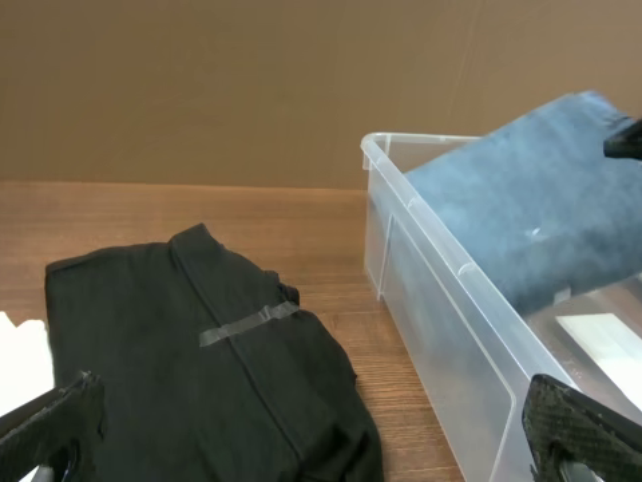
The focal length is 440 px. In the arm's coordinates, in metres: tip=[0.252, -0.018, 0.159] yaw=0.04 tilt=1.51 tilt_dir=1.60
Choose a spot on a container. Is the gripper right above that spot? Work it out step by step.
Container: pixel (451, 289)
Where the gripper would land: below the picture
Offset right in the picture ≈ 0.076 m
Offset up in the picture ≈ 0.122 m
Picture right, in the arm's axes = (cos(yaw), sin(yaw)) = (cos(0.04), sin(0.04)) = (0.999, 0.040)
Picture up, in the arm's axes = (-sin(yaw), cos(yaw)) = (-0.040, 0.999)
Move = offset right * picture right + offset up * picture up = 0.076 * (0.999, 0.040) + 0.122 * (-0.040, 0.999) = (0.071, 0.125) m
Target = tip + move = (0.252, -0.018) + (0.071, 0.125) = (0.323, 0.107) m
Distance to move = sqrt(0.071^2 + 0.125^2) = 0.144 m
Lined up (within 0.02 m)? 0.144 >= 0.02, so no
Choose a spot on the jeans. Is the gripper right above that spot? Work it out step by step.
Jeans: pixel (546, 201)
Where the gripper would land: below the picture
Offset right in the picture ≈ 0.167 m
Offset up in the picture ≈ 0.217 m
Picture right, in the arm's axes = (cos(yaw), sin(yaw)) = (cos(0.04), sin(0.04)) = (0.999, 0.040)
Picture up, in the arm's axes = (-sin(yaw), cos(yaw)) = (-0.040, 0.999)
Move = offset right * picture right + offset up * picture up = 0.167 * (0.999, 0.040) + 0.217 * (-0.040, 0.999) = (0.158, 0.223) m
Target = tip + move = (0.252, -0.018) + (0.158, 0.223) = (0.410, 0.205) m
Distance to move = sqrt(0.158^2 + 0.223^2) = 0.273 m
Lined up (within 0.02 m)? 0.273 >= 0.02, so no
